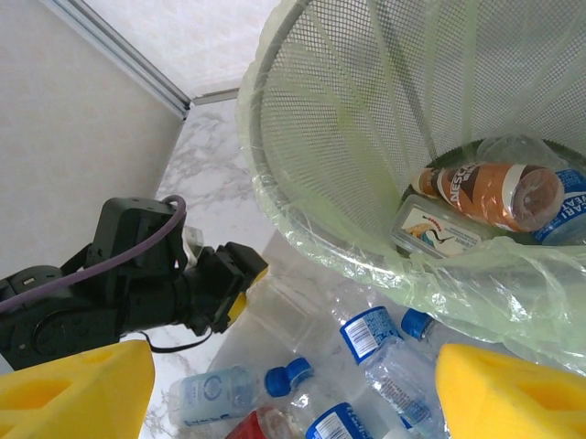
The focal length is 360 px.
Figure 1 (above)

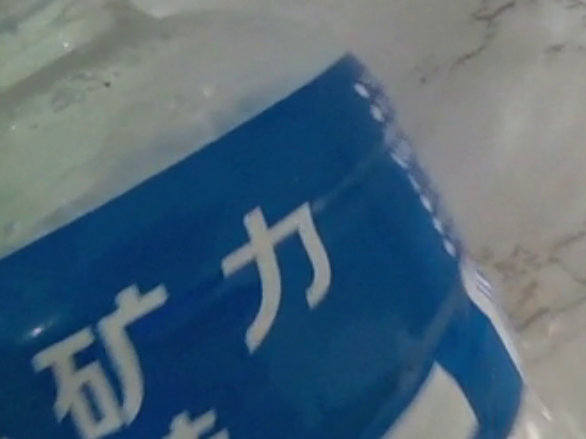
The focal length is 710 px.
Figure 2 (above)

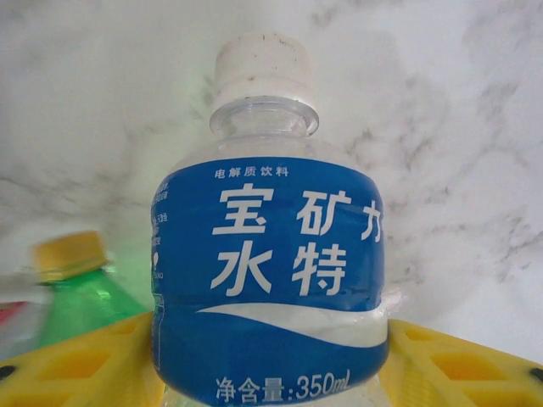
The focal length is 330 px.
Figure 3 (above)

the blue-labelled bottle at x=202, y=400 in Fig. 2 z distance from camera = 64 mm
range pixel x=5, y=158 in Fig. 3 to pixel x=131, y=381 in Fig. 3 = 181 mm
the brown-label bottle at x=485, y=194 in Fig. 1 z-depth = 313 mm
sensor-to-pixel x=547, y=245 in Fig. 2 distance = 120 mm
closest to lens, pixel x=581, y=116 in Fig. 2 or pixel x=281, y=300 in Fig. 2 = pixel x=281, y=300 in Fig. 2
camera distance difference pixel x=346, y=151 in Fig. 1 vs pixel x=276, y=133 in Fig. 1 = 89 mm
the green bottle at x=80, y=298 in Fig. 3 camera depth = 151 mm
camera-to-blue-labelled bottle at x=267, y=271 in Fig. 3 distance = 70 mm
